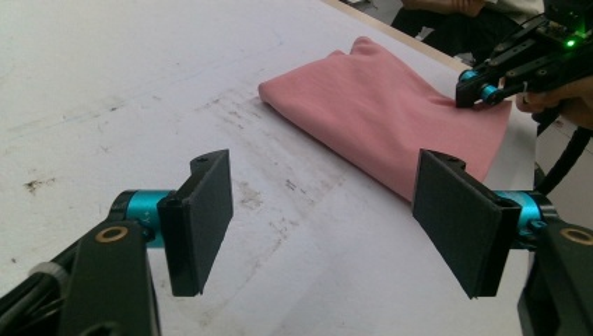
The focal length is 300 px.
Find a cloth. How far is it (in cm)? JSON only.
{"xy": [378, 111], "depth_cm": 25.8}
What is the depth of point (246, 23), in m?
0.399
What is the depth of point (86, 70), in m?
0.241
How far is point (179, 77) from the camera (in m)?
0.268
